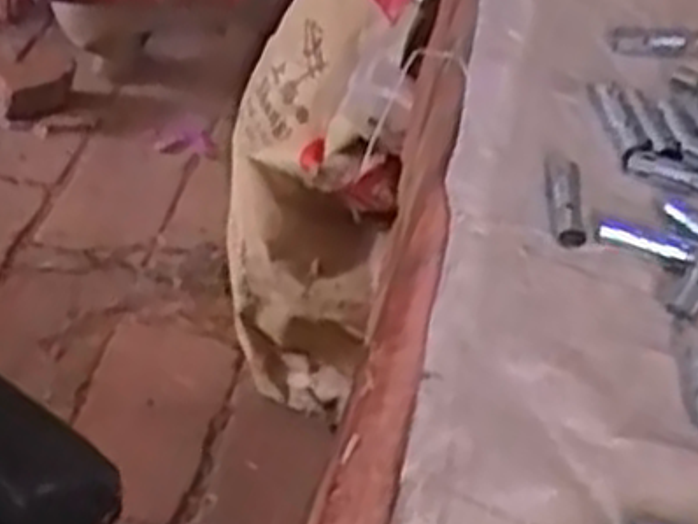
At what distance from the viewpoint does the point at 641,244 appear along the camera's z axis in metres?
0.463

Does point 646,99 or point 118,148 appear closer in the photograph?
point 646,99

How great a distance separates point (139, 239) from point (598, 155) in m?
0.642

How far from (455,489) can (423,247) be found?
0.343 ft

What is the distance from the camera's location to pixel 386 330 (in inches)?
16.59

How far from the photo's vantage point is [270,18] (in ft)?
3.632

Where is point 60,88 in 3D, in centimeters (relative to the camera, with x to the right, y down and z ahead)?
(-26.9, -16.2, 114.4)

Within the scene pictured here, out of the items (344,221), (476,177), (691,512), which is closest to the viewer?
(691,512)

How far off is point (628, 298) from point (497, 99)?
0.340 ft

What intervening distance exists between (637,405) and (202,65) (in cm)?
85.7

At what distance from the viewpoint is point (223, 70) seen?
1.201 metres

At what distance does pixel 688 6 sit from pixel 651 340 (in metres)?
0.199

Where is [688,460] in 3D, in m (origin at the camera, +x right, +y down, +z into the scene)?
(0.104, 0.060, 0.395)

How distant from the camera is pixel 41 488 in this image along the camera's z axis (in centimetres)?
28.0

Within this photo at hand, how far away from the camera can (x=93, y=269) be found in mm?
1049

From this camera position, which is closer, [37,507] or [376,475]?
[37,507]

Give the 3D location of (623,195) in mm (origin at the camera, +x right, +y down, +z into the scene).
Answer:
(104, -26, 480)

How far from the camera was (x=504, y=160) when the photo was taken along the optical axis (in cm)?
48.2

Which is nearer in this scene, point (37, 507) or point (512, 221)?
point (37, 507)

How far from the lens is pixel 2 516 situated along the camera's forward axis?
10.91 inches

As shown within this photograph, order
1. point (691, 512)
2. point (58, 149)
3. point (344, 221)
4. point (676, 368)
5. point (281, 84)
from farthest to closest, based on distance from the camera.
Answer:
point (58, 149), point (281, 84), point (344, 221), point (676, 368), point (691, 512)

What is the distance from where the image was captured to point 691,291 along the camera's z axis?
0.445 meters

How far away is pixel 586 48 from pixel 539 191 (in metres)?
0.100
